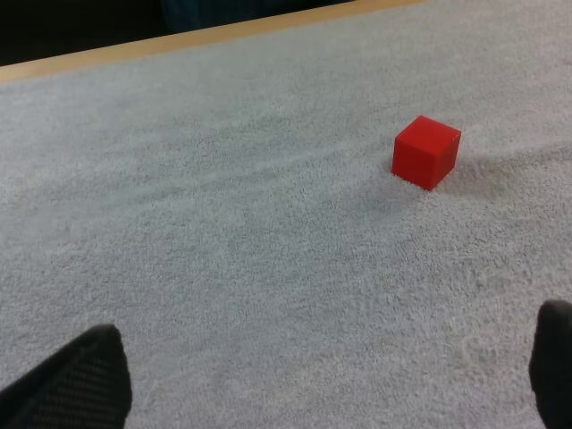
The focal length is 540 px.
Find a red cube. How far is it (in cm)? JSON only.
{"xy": [427, 145], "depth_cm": 43.5}
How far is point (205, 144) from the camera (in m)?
0.516
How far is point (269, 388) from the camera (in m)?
0.341
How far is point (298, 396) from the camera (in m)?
0.336
